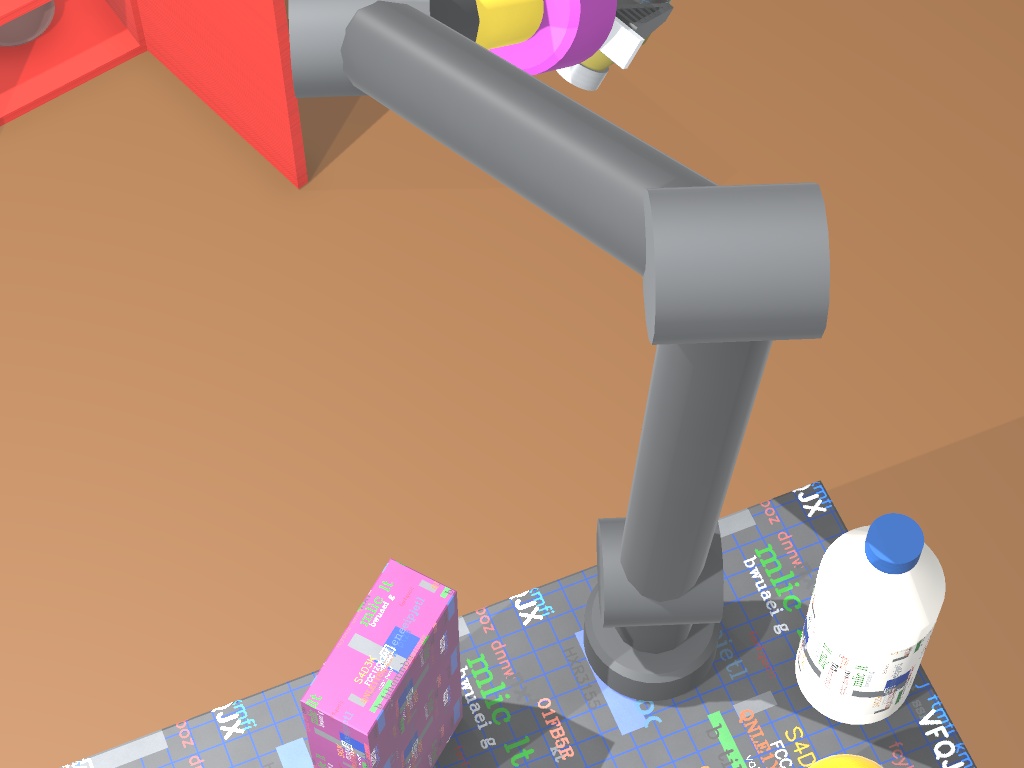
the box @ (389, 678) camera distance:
1.19 meters
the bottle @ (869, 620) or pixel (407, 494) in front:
the bottle @ (869, 620)
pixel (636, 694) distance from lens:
1.36 meters
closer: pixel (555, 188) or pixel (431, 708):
pixel (555, 188)
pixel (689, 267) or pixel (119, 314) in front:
pixel (689, 267)
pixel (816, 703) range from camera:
1.36 meters
